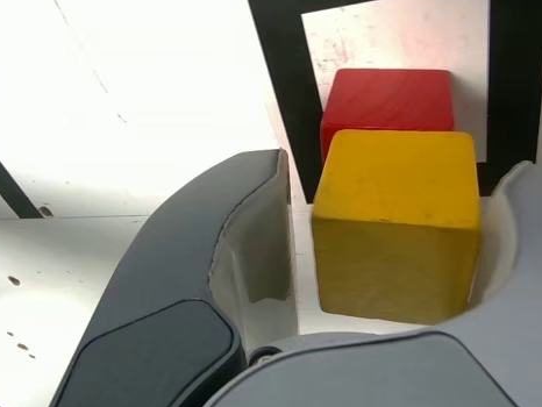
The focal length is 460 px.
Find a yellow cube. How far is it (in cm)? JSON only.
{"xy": [396, 213], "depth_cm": 10.6}
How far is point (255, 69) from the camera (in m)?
0.179
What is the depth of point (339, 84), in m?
0.162
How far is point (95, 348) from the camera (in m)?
0.071
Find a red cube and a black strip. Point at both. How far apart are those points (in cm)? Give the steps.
Red cube: at (370, 99), depth ~ 15.2 cm
Black strip: at (11, 195), depth ~ 27.0 cm
Gap in the image plane ~ 19.5 cm
Depth gap = 27.0 - 15.2 = 11.8 cm
Distance = sqrt(gap in the image plane**2 + depth gap**2) = sqrt(19.5**2 + 11.8**2) = 22.8 cm
